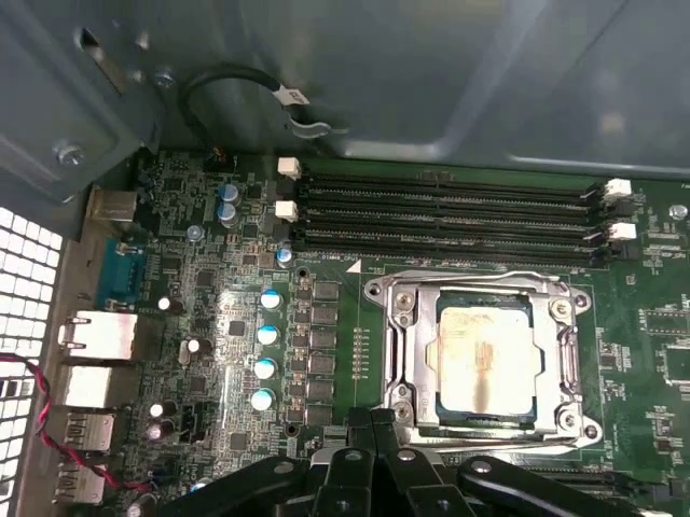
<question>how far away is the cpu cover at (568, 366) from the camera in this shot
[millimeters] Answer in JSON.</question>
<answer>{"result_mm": 181}</answer>
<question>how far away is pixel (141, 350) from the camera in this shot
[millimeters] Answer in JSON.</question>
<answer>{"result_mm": 163}</answer>
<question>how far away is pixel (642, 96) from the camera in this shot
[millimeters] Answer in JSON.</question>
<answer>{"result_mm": 152}</answer>
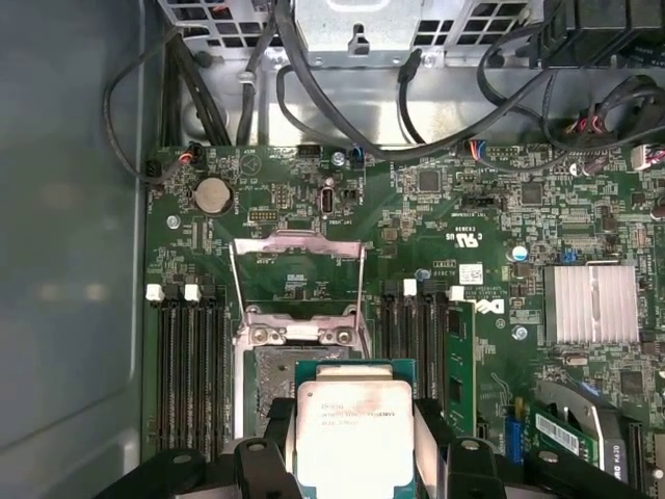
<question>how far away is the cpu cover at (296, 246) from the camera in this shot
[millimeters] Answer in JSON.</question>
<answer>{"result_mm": 233}</answer>
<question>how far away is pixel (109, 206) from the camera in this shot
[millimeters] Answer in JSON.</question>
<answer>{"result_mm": 204}</answer>
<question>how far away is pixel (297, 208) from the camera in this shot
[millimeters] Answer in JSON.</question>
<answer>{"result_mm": 235}</answer>
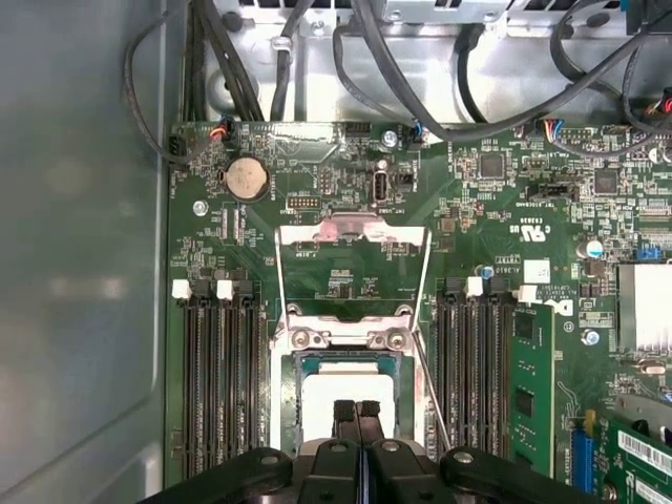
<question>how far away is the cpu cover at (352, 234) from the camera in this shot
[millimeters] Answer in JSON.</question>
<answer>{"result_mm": 204}</answer>
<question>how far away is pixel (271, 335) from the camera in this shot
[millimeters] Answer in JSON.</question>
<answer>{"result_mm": 205}</answer>
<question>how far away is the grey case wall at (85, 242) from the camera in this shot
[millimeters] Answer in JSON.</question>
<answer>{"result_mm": 144}</answer>
